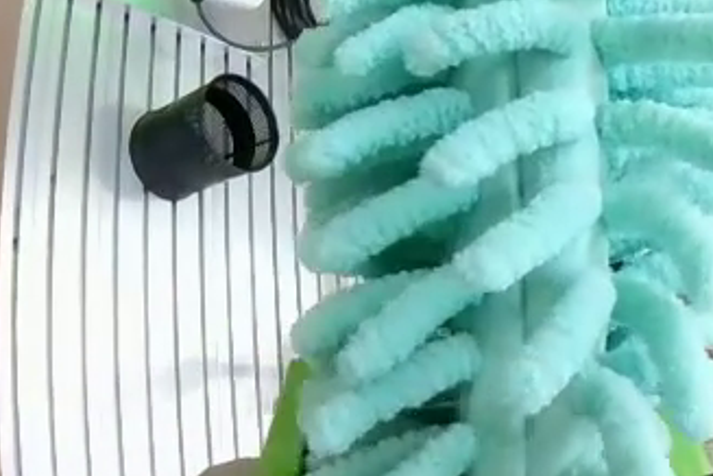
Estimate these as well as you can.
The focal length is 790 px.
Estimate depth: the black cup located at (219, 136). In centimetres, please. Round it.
I'd say 63 centimetres.

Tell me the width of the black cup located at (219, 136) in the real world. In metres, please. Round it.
Approximately 0.08 metres.

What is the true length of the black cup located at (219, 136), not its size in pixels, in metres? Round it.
I make the black cup located at (219, 136) about 0.12 metres.

